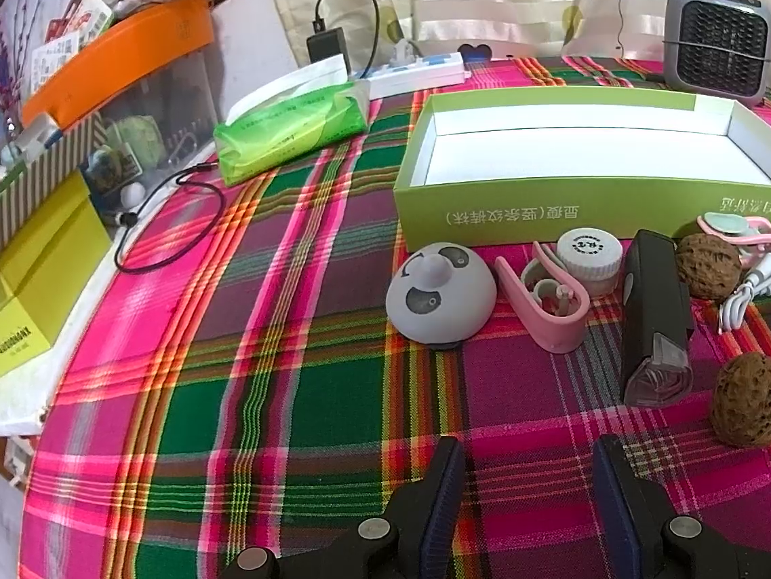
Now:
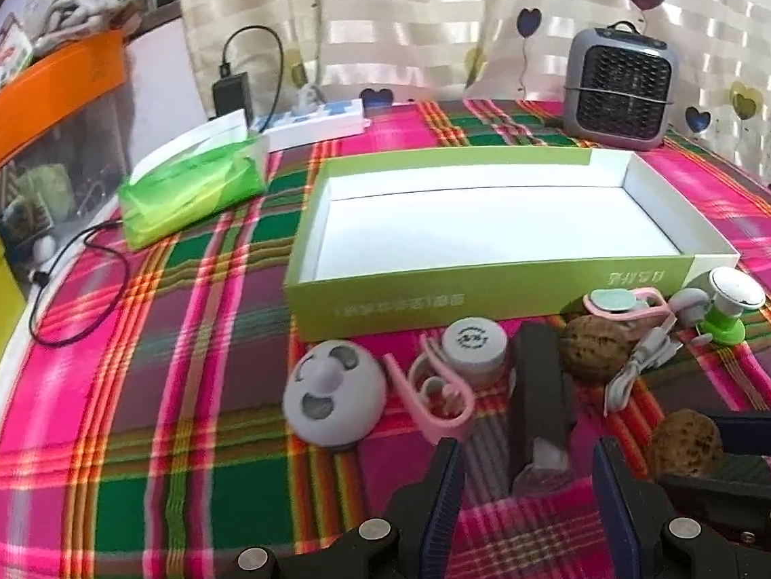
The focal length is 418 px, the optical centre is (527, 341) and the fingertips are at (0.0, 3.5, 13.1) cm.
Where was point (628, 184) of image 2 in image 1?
[732, 131]
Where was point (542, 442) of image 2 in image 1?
[662, 339]
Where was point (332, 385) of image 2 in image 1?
[440, 281]
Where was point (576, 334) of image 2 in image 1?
[691, 248]
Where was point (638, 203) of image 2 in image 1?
[743, 151]
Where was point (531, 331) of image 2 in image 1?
[649, 239]
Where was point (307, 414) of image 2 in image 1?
[411, 308]
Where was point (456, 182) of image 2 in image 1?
[561, 121]
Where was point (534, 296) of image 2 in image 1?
[648, 216]
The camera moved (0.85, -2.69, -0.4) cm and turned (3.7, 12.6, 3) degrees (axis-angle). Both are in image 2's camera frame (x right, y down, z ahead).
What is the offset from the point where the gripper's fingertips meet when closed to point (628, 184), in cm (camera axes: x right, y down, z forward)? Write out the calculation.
In image 1: (732, 131)
Lens distortion: too large to triangulate
Depth by eye ≈ 32.4 cm
Right of the camera ≈ 8.4 cm
Down from the camera ≈ -13.1 cm
From the fingertips = (right, down, depth) - fingertips = (8.4, -13.1, 32.4) - (0.0, 3.5, 13.1) = (8.4, -16.6, 19.3) cm
Would the fingertips close on that exact spot? no
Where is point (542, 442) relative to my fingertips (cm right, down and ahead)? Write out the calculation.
In image 1: (662, 339)
Lens distortion: small
Without the rotation = (662, 339) rotated by (-3.7, -12.6, -3) degrees = (566, 361)
Parallax in y = 361 - 442 = -81 px
Pixels from centre = 361 - 341 = 20 px
Depth = (focal length × move down - pixels from centre × move ahead) / parallax = (418 × (-2.69) - 20 × (-0.4)) / (-81) = (-1124.42 - (-8)) / (-81) = -1116.42 / (-81) = 13.8 cm
Right of the camera = (x - centre x) × depth / focal length = (542 - 527) × 13.8 / 418 = 0.5 cm
Down from the camera = (y - centre y) × depth / focal length = (442 - 341) × 13.8 / 418 = 3.3 cm
From the fingertips = (right, down, depth) - fingertips = (0.5, 3.3, 13.8) - (0.0, 3.5, 13.1) = (0.5, -0.2, 0.7) cm
Would the fingertips close on that exact spot? maybe
